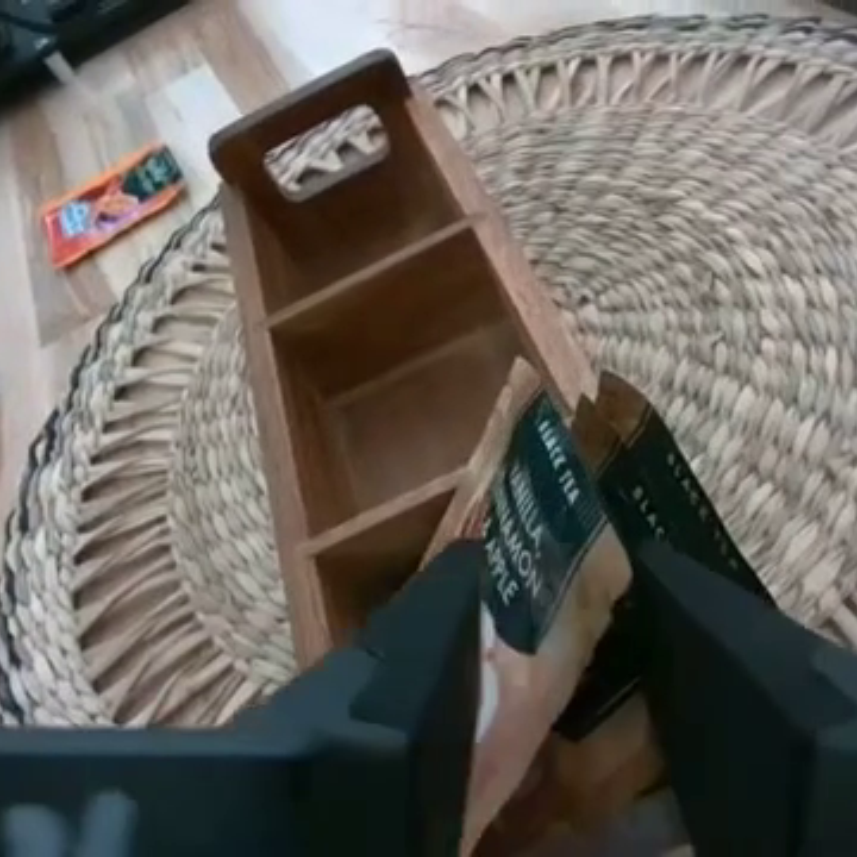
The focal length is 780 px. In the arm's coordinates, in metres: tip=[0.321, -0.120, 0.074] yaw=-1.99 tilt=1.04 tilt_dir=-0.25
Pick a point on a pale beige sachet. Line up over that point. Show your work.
Pale beige sachet: pixel (529, 560)
Where the gripper would land: (556, 565)
Gap right in the picture: about -0.002 m
Gap up in the picture: about -0.002 m
Picture right, in the arm's axes = (cos(yaw), sin(yaw)) = (cos(-1.99), sin(-1.99)) = (-0.407, -0.913)
Picture up, in the arm's axes = (-sin(yaw), cos(yaw)) = (0.913, -0.407)
Move = gap right * picture right + gap up * picture up = -0.002 * (-0.407, -0.913) + (-0.002) * (0.913, -0.407) = (-0.001, 0.003) m
Goal = tip + move = (0.321, -0.120) + (-0.001, 0.003) = (0.320, -0.117) m
Distance to move = sqrt((-0.001)^2 + 0.003^2) = 0.003 m
Lined up before the move (within 0.02 m)? 0.003 < 0.02, so yes
